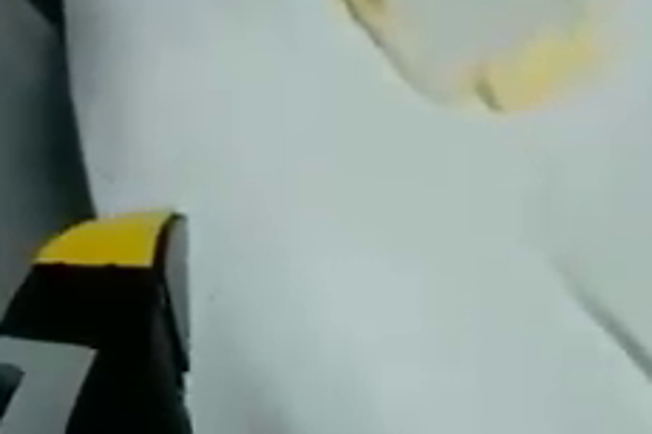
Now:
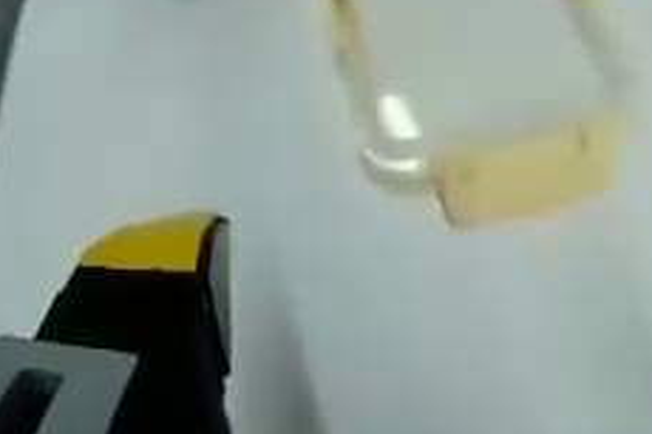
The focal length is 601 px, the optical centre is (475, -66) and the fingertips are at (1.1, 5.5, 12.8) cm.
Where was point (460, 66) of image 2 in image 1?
[467, 19]
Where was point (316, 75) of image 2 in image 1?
[361, 47]
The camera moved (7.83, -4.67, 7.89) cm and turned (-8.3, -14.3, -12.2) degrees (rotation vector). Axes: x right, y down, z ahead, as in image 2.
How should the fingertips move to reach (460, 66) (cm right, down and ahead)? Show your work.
In image 1: (467, 19)
Lens distortion: small
With the camera's turn undone = (467, 19) rotated by (8.3, 14.3, 12.2) degrees = (609, -55)
Parallax in x = 609 − 460 = 149 px
Pixels from centre = 609 − 475 = 134 px
Depth = (focal length × move right − pixels from centre × move ahead) / parallax = (601 × 7.83 − 134 × 7.89) / 149 = (4705.83 − 1057.26) / 149 = 3648.57 / 149 = 24.5 cm
Right of the camera = (x − centre x) × depth / focal length = (460 − 475) × 24.5 / 601 = -0.6 cm
Down from the camera = (y − centre y) × depth / focal length = (66 − (-66)) × 24.5 / 601 = 5.4 cm
From the fingertips = (right, down, depth) − fingertips = (-0.6, 5.4, 24.5) − (1.1, 5.5, 12.8) = (-1.7, -0.1, 11.7) cm
Between the fingers? no
